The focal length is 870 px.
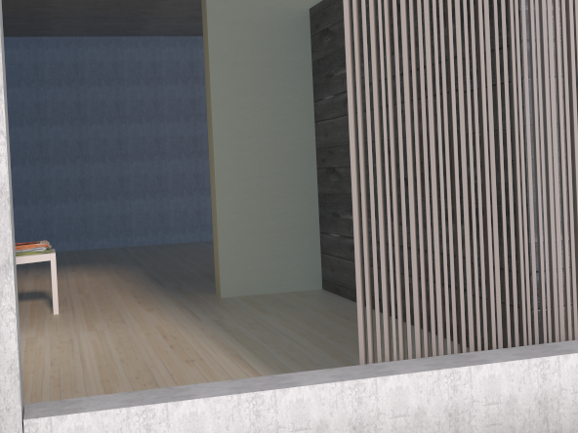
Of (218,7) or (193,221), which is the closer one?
(218,7)

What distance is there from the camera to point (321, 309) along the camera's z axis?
18.8 ft

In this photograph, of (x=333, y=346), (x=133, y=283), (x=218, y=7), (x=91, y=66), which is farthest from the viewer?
(x=91, y=66)

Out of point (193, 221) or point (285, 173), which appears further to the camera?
point (193, 221)

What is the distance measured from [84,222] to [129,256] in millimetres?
1564

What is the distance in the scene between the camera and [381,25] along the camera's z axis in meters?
2.95

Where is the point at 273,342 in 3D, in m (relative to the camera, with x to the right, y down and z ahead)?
(-0.08, 0.68, 4.72)

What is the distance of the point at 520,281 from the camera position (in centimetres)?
315

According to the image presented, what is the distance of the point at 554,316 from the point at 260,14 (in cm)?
394

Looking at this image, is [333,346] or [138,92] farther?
[138,92]

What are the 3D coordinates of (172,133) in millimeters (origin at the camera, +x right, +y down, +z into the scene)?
(-1557, -1116, 11553)

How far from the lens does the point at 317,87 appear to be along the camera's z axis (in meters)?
6.46

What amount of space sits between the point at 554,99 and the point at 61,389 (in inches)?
96.2

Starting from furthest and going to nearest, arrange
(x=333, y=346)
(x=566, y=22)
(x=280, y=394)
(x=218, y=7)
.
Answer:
(x=218, y=7)
(x=333, y=346)
(x=566, y=22)
(x=280, y=394)

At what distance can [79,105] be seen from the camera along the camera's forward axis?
36.8 feet

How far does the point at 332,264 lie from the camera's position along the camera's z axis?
639 centimetres

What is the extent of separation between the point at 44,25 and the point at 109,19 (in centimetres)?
87

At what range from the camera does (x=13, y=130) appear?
11021 millimetres

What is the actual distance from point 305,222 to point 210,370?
8.54ft

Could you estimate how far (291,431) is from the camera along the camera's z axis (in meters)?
2.71

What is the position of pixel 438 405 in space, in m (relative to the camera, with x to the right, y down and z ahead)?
(0.49, 0.62, 2.84)

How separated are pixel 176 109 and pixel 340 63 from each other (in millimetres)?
5929

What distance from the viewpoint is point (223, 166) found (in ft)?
21.1
